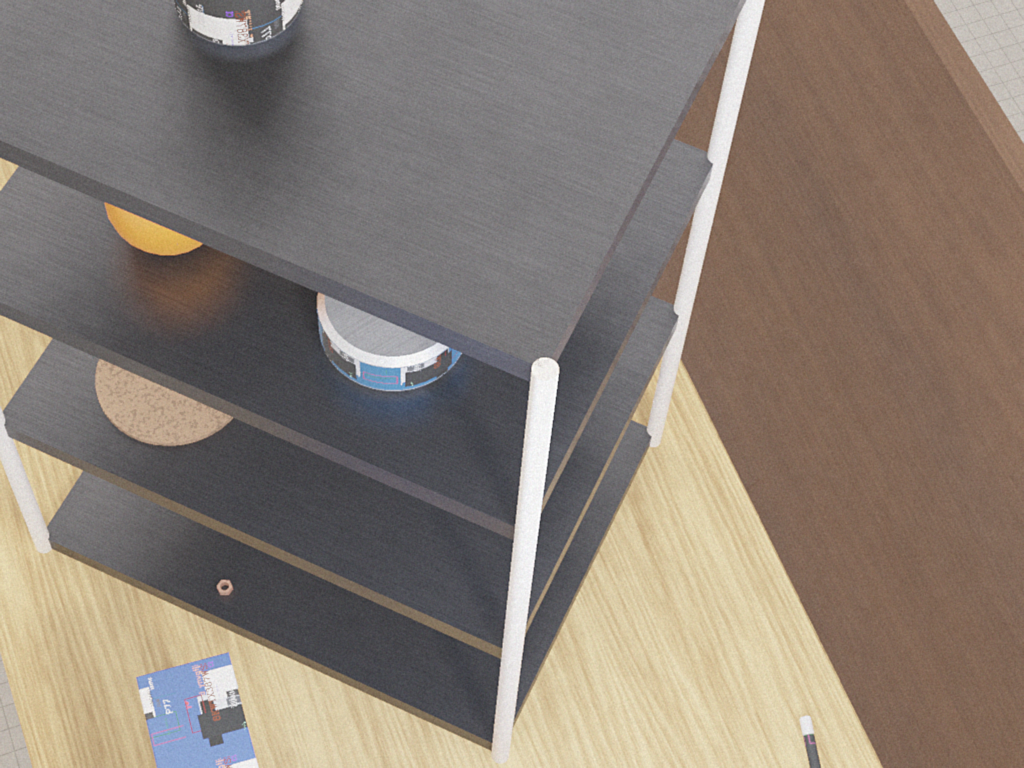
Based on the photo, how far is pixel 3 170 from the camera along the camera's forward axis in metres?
1.607

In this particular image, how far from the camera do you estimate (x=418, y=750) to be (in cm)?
137.7

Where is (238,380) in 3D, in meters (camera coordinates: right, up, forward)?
(-0.154, 0.002, 1.095)

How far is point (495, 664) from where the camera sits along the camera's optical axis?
139.4 cm

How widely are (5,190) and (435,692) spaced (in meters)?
0.474

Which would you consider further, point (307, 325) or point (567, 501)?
point (567, 501)

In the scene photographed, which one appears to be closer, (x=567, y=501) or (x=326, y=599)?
(x=567, y=501)

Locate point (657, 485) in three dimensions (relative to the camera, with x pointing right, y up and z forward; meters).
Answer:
(0.112, -0.078, 1.490)

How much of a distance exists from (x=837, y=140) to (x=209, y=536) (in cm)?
58.4

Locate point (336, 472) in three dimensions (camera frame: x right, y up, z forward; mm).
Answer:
(-114, -58, 1267)

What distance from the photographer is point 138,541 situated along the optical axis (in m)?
1.429

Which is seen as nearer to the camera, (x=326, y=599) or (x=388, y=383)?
(x=388, y=383)

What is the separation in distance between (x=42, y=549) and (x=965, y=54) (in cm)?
75.3

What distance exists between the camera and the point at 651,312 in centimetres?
133.8

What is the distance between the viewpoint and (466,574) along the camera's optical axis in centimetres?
123.5

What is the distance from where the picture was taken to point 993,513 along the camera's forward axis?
58.45 inches

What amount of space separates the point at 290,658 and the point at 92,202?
0.409m

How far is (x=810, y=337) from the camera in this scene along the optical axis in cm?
173.3

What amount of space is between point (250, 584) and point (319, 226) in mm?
537

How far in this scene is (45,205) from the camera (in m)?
1.148

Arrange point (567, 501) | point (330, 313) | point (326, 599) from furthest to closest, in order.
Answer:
1. point (326, 599)
2. point (567, 501)
3. point (330, 313)

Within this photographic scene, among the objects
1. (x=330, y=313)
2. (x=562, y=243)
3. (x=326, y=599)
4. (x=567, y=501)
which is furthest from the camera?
(x=326, y=599)

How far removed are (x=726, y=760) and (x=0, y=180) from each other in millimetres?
753
